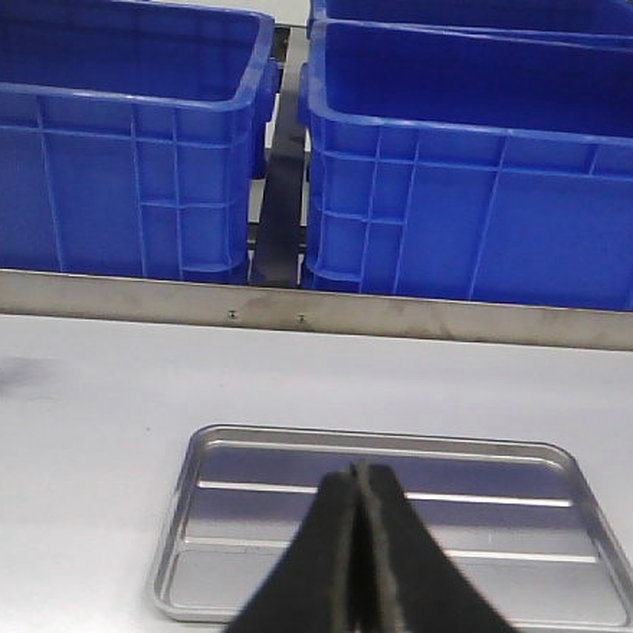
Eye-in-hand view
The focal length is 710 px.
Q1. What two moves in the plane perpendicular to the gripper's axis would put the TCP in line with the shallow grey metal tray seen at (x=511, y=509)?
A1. You'd move 9.0 centimetres right and 16.9 centimetres down.

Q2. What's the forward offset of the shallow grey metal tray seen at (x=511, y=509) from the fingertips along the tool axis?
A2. 24.8 centimetres along the approach axis.

